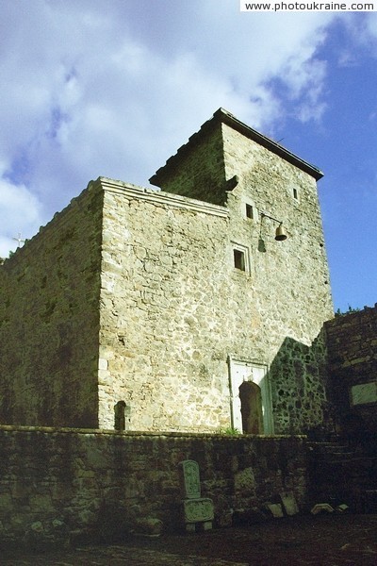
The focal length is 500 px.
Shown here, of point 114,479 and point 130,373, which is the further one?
point 130,373

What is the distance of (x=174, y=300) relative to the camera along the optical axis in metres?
11.1

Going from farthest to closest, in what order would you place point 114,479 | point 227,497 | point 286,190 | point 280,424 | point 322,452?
point 286,190 → point 280,424 → point 322,452 → point 227,497 → point 114,479

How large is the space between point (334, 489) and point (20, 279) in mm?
9218

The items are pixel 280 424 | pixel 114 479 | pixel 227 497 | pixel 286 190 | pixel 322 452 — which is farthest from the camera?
pixel 286 190

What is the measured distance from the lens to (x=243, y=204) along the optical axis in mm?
13984

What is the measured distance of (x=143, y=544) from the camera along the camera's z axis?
581 centimetres

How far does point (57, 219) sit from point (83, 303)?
2901 mm

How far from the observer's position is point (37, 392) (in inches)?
448

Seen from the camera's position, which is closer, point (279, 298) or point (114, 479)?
point (114, 479)

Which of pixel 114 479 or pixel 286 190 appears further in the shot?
pixel 286 190

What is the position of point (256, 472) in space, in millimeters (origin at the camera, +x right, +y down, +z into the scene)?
(1108, 3064, 8055)

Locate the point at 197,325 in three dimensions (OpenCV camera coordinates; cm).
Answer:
(20, 98, 1133)

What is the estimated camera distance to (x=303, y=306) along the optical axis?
48.1 ft

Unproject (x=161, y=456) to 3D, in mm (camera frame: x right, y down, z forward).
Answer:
(-370, 2384, 6848)

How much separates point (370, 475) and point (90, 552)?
5.84 meters

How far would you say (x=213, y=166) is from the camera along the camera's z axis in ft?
47.4

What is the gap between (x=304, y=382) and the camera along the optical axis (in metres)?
13.7

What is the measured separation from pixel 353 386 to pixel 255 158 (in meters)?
7.26

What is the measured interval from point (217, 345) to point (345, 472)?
388 cm

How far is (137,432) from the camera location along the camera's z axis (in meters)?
6.69

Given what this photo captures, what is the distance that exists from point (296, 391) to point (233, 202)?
5.42 m

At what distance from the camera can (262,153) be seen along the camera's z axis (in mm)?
15453
